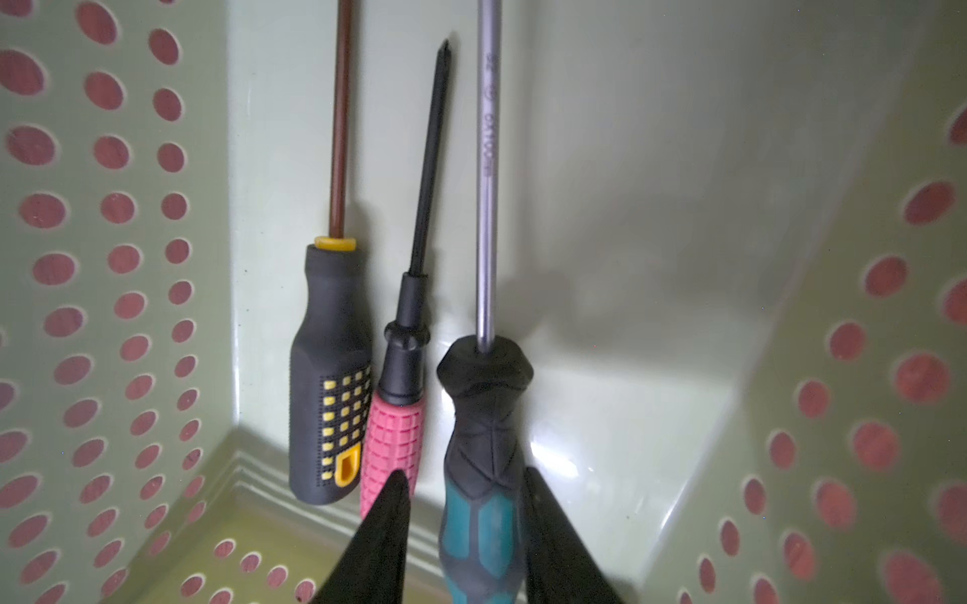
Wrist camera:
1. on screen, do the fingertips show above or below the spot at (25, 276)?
Below
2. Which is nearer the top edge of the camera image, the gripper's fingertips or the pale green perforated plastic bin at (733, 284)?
The pale green perforated plastic bin at (733, 284)
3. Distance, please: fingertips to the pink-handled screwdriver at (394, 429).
3.7cm
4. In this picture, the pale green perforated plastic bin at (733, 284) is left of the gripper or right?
Right
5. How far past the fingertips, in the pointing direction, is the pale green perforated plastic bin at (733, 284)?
2.7cm
